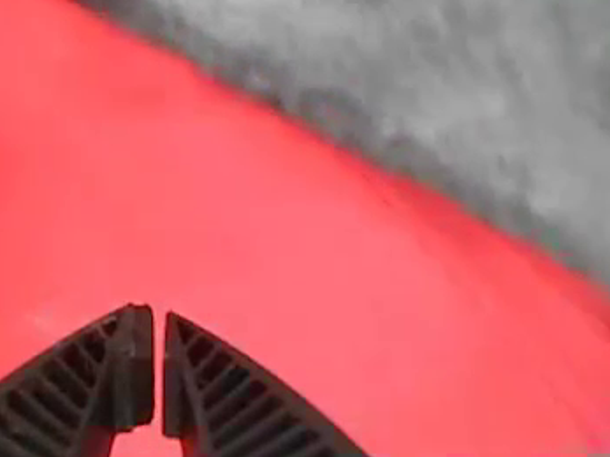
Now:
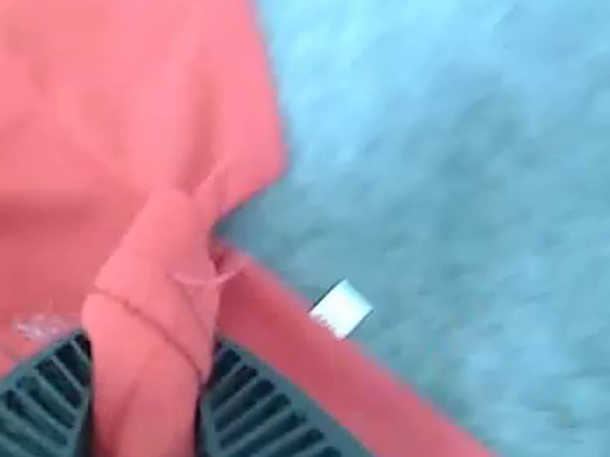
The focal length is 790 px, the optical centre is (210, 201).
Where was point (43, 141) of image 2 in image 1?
out of view
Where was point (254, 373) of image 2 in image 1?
on the gripper
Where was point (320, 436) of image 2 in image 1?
on the gripper
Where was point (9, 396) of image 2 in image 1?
on the gripper
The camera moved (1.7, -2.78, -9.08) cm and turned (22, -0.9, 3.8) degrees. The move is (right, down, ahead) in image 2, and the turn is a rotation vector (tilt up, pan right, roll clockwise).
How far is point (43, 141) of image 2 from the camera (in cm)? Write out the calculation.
Match in image 1: out of view, so can't triangulate
Estimated depth ≈ 26.6 cm
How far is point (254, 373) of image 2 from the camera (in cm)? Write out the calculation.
Match in image 1: it moves with the camera, so can't triangulate
Estimated depth ≈ 11.9 cm
